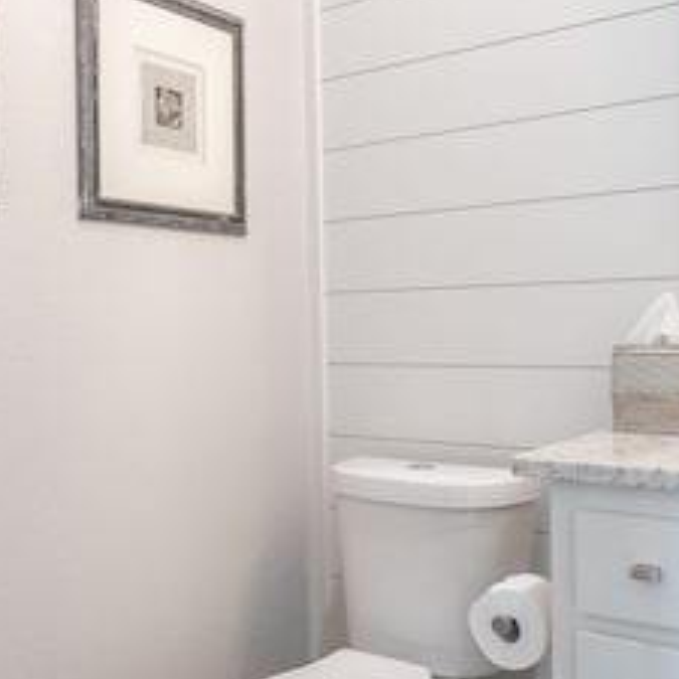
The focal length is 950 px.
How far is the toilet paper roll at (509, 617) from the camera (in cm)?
156.2
